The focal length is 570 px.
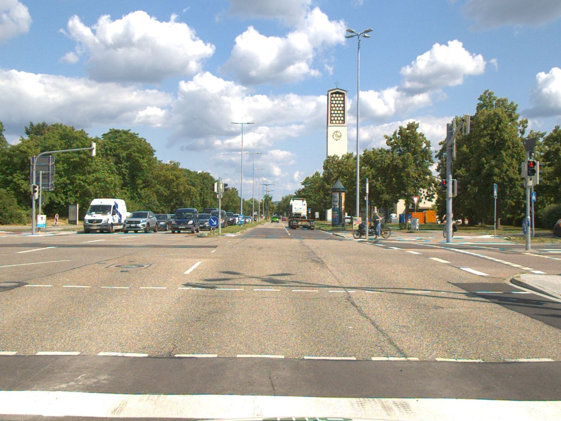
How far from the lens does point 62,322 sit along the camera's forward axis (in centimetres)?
728

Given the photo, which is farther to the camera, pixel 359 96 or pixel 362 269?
pixel 359 96

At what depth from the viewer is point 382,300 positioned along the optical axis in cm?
941

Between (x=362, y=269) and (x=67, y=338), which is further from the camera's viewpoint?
(x=362, y=269)

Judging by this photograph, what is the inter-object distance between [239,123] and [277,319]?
2014 inches

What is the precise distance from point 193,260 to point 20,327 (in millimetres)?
8630

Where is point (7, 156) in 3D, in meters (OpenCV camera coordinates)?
(-30.31, -5.70, 62.68)

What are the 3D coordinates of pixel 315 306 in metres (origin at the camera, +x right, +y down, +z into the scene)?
(0.53, 1.42, 8.78)

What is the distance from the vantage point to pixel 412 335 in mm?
7053

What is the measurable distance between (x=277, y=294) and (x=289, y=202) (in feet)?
223

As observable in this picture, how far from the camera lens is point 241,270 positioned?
13.4 meters

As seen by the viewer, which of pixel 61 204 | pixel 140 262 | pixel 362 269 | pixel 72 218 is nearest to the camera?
pixel 362 269

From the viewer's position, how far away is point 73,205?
7793 cm

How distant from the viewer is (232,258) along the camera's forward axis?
16437 millimetres

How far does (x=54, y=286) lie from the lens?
34.1ft

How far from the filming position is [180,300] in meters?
9.08

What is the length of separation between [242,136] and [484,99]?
2450 centimetres

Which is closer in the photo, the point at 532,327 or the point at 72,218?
the point at 532,327

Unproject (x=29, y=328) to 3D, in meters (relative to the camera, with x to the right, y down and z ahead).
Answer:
(-3.03, 1.36, 6.84)

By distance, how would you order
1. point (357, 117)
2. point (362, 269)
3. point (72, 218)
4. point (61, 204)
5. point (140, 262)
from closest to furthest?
point (362, 269)
point (140, 262)
point (357, 117)
point (72, 218)
point (61, 204)

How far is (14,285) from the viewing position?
1043 centimetres

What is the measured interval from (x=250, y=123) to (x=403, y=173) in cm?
1634

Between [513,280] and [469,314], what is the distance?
4.28m
